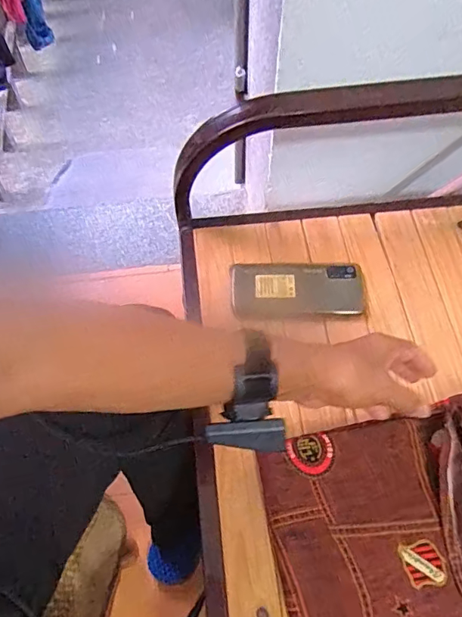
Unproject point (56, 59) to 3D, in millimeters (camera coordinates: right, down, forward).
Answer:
(-617, -852, 1727)

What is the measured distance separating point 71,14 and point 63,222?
3.819 ft

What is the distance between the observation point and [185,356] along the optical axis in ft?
1.18

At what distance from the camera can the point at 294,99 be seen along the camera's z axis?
57.2 cm

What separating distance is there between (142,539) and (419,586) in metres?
0.50

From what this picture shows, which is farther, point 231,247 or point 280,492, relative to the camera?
point 231,247

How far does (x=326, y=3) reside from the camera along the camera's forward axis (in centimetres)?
71.4

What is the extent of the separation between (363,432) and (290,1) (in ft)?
1.92

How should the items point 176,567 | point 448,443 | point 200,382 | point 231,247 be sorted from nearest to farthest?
point 200,382 → point 448,443 → point 231,247 → point 176,567

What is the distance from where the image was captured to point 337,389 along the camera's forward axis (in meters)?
0.39

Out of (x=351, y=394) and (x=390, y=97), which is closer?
(x=351, y=394)

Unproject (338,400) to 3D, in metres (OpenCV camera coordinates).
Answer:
(0.091, 0.082, 0.396)

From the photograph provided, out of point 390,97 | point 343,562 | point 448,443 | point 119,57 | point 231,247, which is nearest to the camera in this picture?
point 343,562

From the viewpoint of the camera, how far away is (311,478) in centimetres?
45.4

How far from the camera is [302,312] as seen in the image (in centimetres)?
57.9

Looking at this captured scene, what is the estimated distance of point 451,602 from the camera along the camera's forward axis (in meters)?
0.40

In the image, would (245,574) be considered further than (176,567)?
No

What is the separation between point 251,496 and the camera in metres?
0.45

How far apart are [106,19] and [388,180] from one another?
1.47m

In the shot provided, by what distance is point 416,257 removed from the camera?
0.63 m

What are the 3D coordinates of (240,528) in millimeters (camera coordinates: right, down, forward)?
(9, 220, 441)

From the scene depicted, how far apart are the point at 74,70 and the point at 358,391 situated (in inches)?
67.02

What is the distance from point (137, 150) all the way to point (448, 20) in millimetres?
1036
